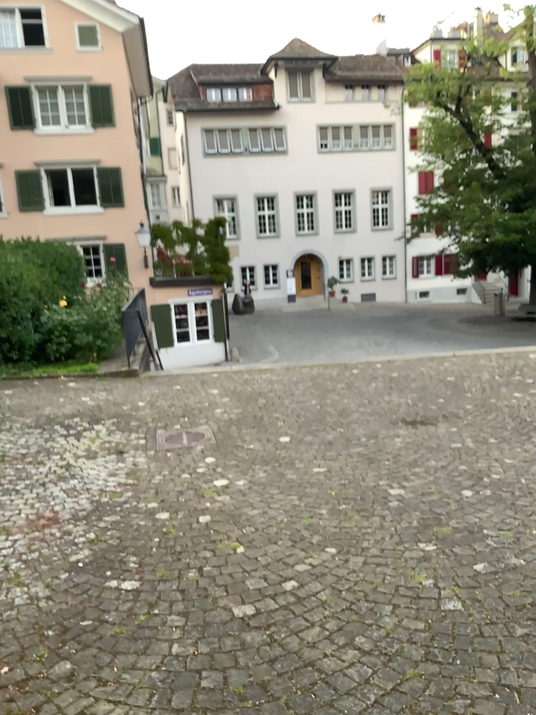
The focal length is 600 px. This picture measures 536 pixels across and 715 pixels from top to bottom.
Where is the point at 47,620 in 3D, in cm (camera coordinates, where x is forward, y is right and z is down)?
(283, -105, 125)

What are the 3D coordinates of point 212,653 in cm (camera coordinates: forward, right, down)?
(252, -24, 125)

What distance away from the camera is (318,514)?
3926 millimetres

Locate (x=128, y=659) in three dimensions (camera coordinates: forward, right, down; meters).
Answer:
(2.51, -0.59, 1.27)

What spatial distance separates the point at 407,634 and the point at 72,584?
173 centimetres

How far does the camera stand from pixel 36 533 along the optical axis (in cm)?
383

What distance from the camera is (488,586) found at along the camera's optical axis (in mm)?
2900

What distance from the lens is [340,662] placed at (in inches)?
95.4

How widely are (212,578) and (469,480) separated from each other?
7.00ft

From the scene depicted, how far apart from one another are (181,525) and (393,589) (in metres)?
1.53

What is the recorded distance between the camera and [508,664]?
2.32m

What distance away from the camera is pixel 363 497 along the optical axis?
4176 mm

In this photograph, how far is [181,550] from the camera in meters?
3.52

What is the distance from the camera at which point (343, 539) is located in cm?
352

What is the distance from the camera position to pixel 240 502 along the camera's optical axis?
4.23m
